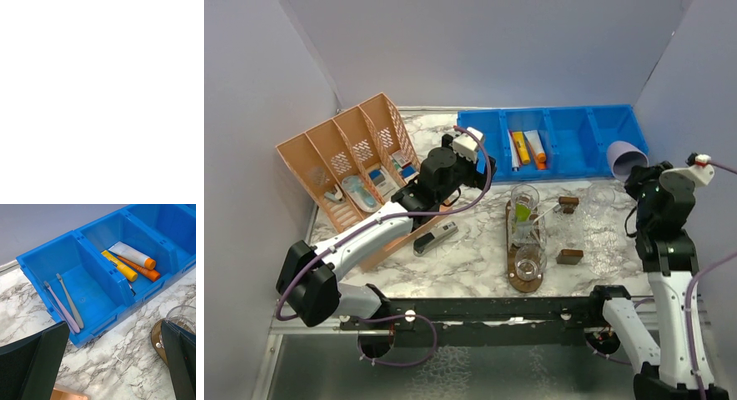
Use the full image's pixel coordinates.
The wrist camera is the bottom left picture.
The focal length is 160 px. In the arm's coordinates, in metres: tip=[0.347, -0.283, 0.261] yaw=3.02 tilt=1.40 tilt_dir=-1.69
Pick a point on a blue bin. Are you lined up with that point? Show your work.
Blue bin: pixel (92, 292)
Spot straight below the gripper: (117, 366)
Gap right in the image ≈ -0.070 m
Gap up in the image ≈ 0.194 m
Image right, in the arm's axes = (cos(yaw), sin(yaw)) = (cos(3.02), sin(3.02)) = (-0.993, 0.121)
Image up, in the arm's axes = (-sin(yaw), cos(yaw)) = (-0.121, -0.993)
Move = gap right × image right + gap up × image up = -0.070 × (-0.993, 0.121) + 0.194 × (-0.121, -0.993) = (0.046, -0.201) m
Goal = tip + move = (0.347, -0.283) + (0.046, -0.201) = (0.393, -0.484) m
Distance to move = √(0.046² + (-0.201)²) = 0.206 m
Lined up (within 0.02 m)? 0.206 ≥ 0.02, so no
